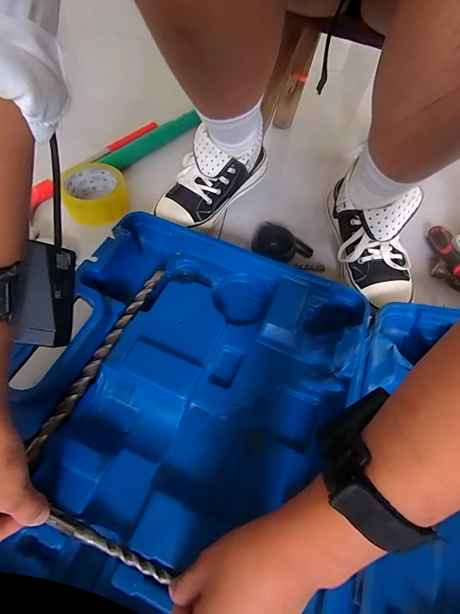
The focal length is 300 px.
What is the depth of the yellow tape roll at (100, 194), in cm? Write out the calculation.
Endpoints: (61, 194), (129, 194)
True size ≈ 11.3 cm
Apparent size = 129 − 61 = 68 px
Depth = focal length × true size / apparent size = 300 × 11.3 / 68 = 49.9 cm
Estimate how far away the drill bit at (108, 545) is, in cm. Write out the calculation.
Endpoints: (49, 515), (172, 579)
True size ≈ 12.0 cm
Apparent size = √((172 − 49)² + (579 − 515)²) = 139 px
Depth = focal length × true size / apparent size = 300 × 12.0 / 139 = 25.9 cm
